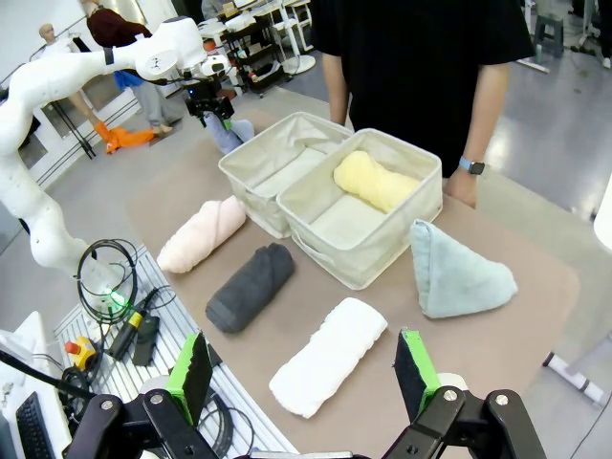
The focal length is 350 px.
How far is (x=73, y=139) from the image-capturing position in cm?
353.3

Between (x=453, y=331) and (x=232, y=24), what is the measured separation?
3.044 metres

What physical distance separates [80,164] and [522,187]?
14.471 ft

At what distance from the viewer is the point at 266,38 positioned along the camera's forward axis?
118.60 inches

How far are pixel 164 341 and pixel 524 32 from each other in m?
1.138

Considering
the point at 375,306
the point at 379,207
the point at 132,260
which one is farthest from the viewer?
the point at 132,260

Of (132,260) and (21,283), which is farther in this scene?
(21,283)

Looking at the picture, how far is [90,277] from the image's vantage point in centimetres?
87.1

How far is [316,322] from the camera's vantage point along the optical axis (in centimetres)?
64.7

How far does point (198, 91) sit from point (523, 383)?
37.81 inches

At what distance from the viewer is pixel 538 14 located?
244.5cm

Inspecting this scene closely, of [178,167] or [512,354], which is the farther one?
[178,167]

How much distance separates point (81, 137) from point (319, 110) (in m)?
2.914

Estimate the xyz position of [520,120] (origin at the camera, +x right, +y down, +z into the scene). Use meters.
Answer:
(1.564, -0.859, 2.098)

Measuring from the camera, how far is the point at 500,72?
1.905 feet

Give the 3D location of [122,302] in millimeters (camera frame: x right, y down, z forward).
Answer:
(-568, 201, 962)

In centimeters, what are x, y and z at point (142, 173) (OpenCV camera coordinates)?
(-149.3, -58.2, 288.4)

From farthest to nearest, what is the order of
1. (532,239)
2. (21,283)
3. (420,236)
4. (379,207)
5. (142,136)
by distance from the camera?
(142,136), (21,283), (532,239), (379,207), (420,236)

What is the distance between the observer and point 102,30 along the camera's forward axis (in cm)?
232.4

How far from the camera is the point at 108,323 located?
2.954 feet

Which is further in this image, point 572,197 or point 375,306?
point 572,197

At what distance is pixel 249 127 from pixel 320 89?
2105 millimetres

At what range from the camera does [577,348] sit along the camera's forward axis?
1.156 meters
